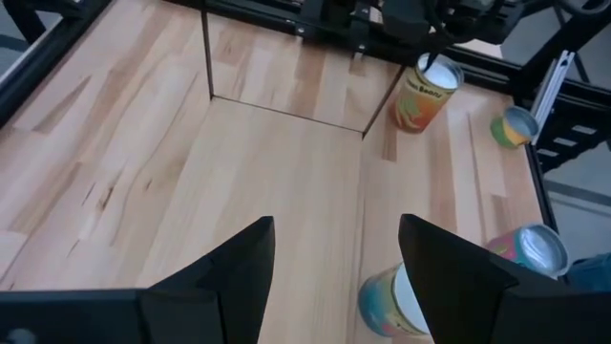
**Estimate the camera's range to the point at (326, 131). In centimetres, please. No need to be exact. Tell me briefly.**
Relative to the camera, the point at (326, 131) sits at a depth of 40 centimetres.

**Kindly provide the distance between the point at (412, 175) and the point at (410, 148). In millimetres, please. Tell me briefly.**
As the crow flies, the point at (412, 175) to the point at (410, 148) is 47 millimetres.

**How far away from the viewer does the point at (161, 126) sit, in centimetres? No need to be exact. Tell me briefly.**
The estimated depth of the point at (161, 126) from the camera is 40 centimetres.

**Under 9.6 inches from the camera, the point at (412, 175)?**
no

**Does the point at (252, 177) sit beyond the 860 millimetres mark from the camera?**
no

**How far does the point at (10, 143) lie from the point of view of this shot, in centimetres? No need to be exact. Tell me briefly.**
The distance between the lens and the point at (10, 143) is 35 centimetres.

